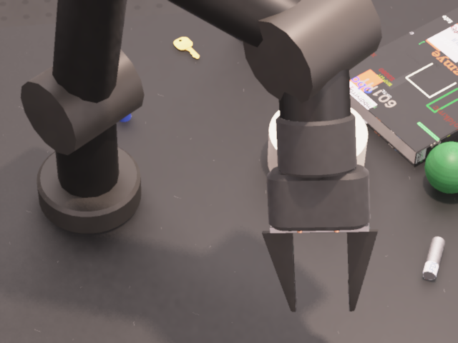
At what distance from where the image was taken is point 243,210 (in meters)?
1.651

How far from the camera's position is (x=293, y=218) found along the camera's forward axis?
137.9 centimetres

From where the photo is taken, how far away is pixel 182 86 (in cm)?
178.2

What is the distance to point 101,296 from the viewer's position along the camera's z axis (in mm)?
1566

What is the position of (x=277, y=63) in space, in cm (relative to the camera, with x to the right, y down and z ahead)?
(4.3, -9.6, 134.3)

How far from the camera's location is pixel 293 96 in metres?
1.351

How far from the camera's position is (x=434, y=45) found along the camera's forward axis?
5.917 feet

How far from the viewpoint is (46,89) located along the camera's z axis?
4.898 ft

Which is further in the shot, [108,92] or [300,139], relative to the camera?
[108,92]

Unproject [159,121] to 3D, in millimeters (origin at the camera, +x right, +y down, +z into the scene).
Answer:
(-81, -58, 1742)

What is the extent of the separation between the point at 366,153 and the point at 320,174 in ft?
1.197

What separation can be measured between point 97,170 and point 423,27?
47.6cm

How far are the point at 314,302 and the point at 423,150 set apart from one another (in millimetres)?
238

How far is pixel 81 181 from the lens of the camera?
5.226 feet

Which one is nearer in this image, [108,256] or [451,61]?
[108,256]

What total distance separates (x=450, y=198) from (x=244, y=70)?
304 millimetres

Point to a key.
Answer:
[185,46]
